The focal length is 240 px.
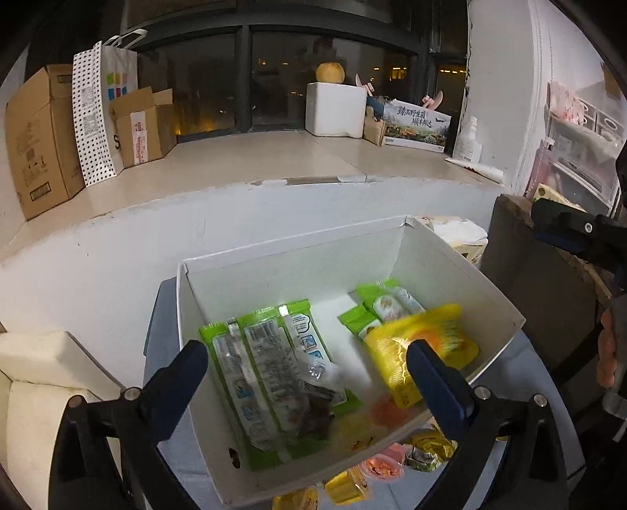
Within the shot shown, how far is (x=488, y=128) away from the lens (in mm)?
519

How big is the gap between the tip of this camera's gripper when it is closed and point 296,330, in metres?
0.148

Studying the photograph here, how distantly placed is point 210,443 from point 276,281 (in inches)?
7.44

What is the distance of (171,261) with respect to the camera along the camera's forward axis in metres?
0.369

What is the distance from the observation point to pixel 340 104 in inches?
23.51

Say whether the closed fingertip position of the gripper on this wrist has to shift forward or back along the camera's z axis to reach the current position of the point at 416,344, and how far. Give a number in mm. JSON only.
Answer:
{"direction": "back", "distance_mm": 35}

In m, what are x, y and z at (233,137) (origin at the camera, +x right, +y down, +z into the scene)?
(-0.245, -0.436, 0.667)

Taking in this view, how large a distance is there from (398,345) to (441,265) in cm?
12.0

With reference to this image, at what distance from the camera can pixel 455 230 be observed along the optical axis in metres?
0.334

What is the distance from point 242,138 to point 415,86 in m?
0.765

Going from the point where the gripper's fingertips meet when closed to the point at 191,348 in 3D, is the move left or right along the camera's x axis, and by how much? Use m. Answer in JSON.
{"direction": "left", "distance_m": 0.050}

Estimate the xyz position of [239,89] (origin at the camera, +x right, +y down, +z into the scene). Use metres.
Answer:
(-0.234, -0.612, 0.613)

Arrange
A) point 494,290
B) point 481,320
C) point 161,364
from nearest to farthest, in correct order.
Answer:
point 494,290 < point 481,320 < point 161,364

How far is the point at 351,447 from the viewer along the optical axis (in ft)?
0.602

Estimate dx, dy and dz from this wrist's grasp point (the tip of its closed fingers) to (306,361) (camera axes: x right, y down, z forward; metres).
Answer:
(-0.003, 0.061, 0.114)

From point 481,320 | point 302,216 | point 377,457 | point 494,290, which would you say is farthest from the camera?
point 302,216

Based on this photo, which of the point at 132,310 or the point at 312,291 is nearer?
the point at 312,291

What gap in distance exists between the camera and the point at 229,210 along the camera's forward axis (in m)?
0.352

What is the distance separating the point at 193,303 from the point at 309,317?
13.9cm

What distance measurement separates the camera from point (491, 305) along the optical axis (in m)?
0.203

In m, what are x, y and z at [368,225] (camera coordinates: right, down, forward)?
(0.072, -0.055, 0.280)

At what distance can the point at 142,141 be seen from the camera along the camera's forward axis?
45.3 cm

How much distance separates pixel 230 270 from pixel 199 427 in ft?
0.526

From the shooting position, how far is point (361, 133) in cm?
67.6

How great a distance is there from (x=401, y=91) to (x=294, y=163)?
2.561 feet

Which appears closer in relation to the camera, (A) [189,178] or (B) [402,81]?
(A) [189,178]

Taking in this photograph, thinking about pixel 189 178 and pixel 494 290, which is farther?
pixel 189 178
